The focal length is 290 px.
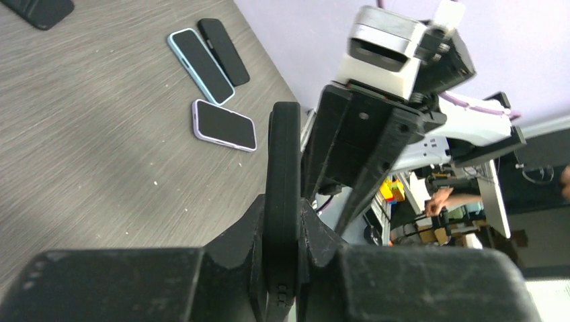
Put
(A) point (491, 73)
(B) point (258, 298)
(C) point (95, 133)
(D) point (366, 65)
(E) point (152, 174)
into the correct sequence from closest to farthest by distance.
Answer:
(B) point (258, 298) < (D) point (366, 65) < (C) point (95, 133) < (E) point (152, 174) < (A) point (491, 73)

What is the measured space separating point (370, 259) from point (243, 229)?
0.063m

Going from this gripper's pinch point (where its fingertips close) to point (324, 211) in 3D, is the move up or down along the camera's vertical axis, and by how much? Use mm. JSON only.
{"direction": "down", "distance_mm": 113}

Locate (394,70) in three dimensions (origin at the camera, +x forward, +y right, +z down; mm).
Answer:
(215, 82, -68)

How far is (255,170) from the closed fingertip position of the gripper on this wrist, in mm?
463

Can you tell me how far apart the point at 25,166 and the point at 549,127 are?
1.048 metres

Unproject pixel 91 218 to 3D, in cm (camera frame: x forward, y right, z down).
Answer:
(34.1, -23.0, 6.7)

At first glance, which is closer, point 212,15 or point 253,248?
point 253,248

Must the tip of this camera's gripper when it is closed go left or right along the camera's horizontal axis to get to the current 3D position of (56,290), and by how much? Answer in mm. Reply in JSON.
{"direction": "left", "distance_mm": 21}

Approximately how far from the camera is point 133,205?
38.5 centimetres

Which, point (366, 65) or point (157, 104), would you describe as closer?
point (366, 65)

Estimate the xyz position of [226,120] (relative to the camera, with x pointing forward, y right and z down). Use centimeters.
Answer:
(56.6, -11.4, -8.1)

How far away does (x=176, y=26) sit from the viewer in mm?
547

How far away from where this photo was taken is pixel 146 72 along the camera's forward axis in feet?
1.517

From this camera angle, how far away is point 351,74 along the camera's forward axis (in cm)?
23.1

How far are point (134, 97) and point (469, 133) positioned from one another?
1.639ft

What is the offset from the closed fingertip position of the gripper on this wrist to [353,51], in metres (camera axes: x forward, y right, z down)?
(0.061, 0.053, -0.098)

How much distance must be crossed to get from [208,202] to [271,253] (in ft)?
1.357

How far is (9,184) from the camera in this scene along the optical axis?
29.3 centimetres

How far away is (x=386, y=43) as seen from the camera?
0.614 feet

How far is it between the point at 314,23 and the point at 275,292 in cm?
75.9

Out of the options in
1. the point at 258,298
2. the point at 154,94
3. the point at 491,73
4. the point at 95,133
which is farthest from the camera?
the point at 491,73

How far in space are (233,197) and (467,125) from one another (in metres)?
0.392

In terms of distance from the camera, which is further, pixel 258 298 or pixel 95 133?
pixel 95 133

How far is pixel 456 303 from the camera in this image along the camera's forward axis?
30 mm

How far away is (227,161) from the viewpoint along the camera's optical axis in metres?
0.550

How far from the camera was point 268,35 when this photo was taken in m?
0.792
